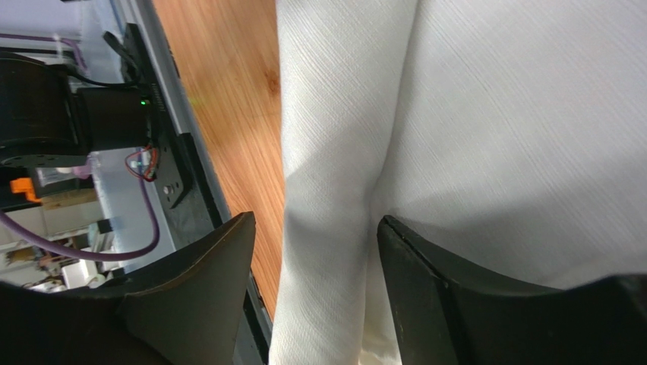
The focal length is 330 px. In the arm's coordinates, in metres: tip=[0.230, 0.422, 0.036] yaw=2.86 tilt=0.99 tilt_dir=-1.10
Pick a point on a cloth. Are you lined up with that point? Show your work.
Cloth: pixel (465, 103)
Going straight down, the gripper lands at: (318, 218)
Offset right in the image ≈ 0.054 m
Offset up in the image ≈ 0.051 m
Image right, in the arm's axes = (cos(yaw), sin(yaw)) = (cos(2.86), sin(2.86)) = (-0.961, 0.278)
Image up, in the arm's axes = (-sin(yaw), cos(yaw)) = (-0.278, -0.961)
Move = offset right × image right + offset up × image up = 0.054 × (-0.961, 0.278) + 0.051 × (-0.278, -0.961) = (-0.066, -0.034) m
New position = tip + move = (0.230, 0.422) + (-0.066, -0.034) = (0.164, 0.388) m
Length of the move = √((-0.066)² + (-0.034)²) = 0.074 m
Lined up (within 0.02 m)? 0.074 ≥ 0.02, so no
